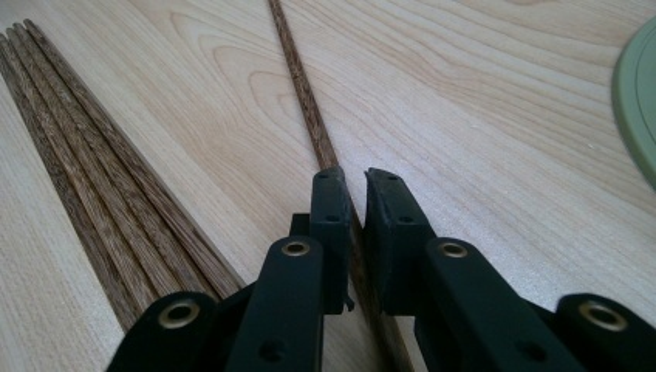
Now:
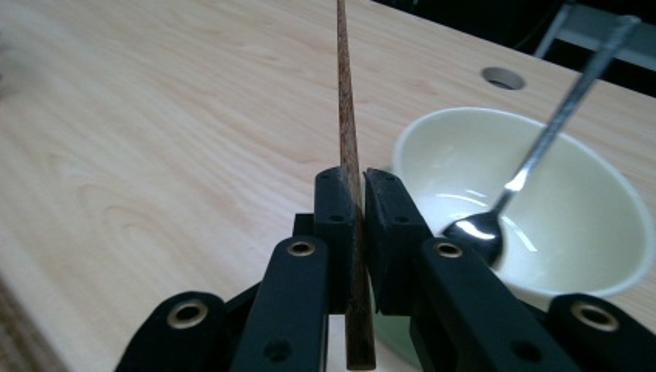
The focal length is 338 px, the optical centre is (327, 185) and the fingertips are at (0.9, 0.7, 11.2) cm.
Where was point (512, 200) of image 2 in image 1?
out of view
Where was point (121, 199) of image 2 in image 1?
[267, 62]
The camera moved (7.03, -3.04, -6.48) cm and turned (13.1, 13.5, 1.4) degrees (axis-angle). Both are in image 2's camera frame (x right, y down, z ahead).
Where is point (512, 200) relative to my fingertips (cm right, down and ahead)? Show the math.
In image 1: out of view, so can't triangulate
Depth ≈ 21.8 cm
Right of the camera ≈ 12.1 cm
Down from the camera ≈ 1.0 cm
From the fingertips = (right, down, depth) − fingertips = (12.1, 1.0, 21.8) − (0.9, 0.7, 11.2) = (11.2, 0.3, 10.6) cm
Between the fingers? no
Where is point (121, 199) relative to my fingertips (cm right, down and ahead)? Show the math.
In image 1: (267, 62)
Lens distortion: small
Without the rotation = (267, 62) rotated by (-13.1, -13.5, -1.4) degrees = (183, 141)
Parallax in x = 183 − 121 = 62 px
Pixels from centre = 183 − 327 = -144 px
Depth = (focal length × move right − pixels from centre × move ahead) ÷ parallax = (338 × 7.03 − (-144) × (-6.48)) ÷ 62 = (2376.14 − 933.12) ÷ 62 = 1443.02 ÷ 62 = 23.3 cm
Right of the camera ≈ -14.3 cm
Down from the camera ≈ 0.9 cm
From the fingertips = (right, down, depth) − fingertips = (-14.3, 0.9, 23.3) − (0.9, 0.7, 11.2) = (-15.2, 0.2, 12.1) cm
Between the fingers? no
